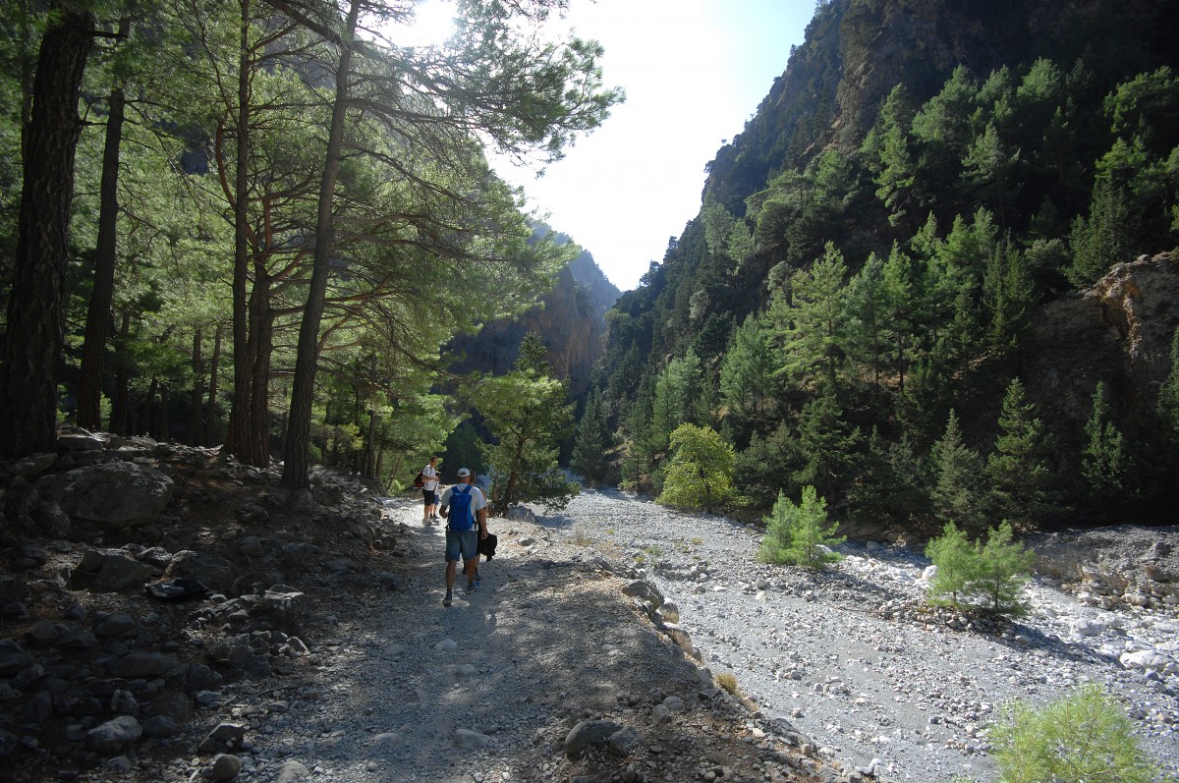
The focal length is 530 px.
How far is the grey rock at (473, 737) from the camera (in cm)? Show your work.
Edge pixels: (453, 737), (488, 742)
True span ~ 24.6 cm
Span in the image = sqrt((488 - 453)**2 + (742 - 737)**2) = 35 px
Distance = focal length * true span / span in the image = 530 * 24.6 / 35 = 372.5 cm
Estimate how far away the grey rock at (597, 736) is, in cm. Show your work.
Edge pixels: (565, 750), (622, 725)
True span ~ 39.8 cm
Span in the image = sqrt((622 - 565)**2 + (750 - 725)**2) = 62 px
Distance = focal length * true span / span in the image = 530 * 39.8 / 62 = 340.2 cm
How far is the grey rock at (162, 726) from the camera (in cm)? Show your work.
Edge pixels: (142, 727), (178, 727)
True span ~ 21.7 cm
Span in the image = 178 - 142 = 36 px
Distance = focal length * true span / span in the image = 530 * 21.7 / 36 = 319.5 cm
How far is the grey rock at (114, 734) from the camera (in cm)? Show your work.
Edge pixels: (88, 747), (140, 724)
True span ~ 32.2 cm
Span in the image = sqrt((140 - 88)**2 + (747 - 724)**2) = 57 px
Distance = focal length * true span / span in the image = 530 * 32.2 / 57 = 299.4 cm
